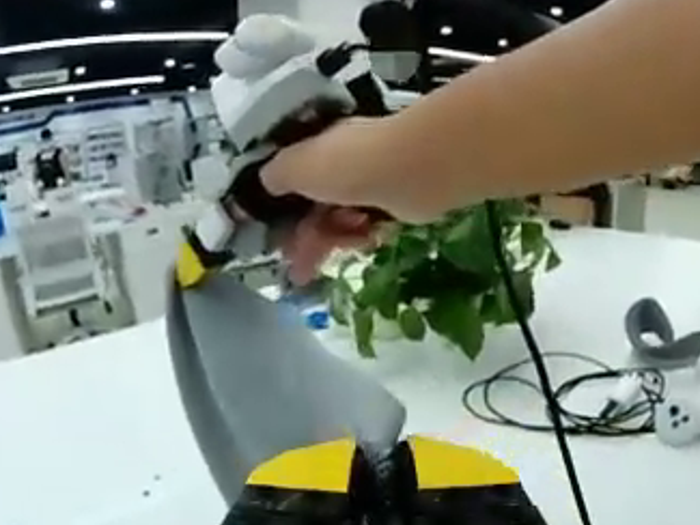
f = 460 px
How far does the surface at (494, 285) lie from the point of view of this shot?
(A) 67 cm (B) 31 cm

A

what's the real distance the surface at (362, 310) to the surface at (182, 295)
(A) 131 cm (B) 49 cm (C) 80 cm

B

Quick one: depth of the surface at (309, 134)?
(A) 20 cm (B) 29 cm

B

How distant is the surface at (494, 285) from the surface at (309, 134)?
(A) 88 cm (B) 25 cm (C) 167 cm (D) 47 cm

D

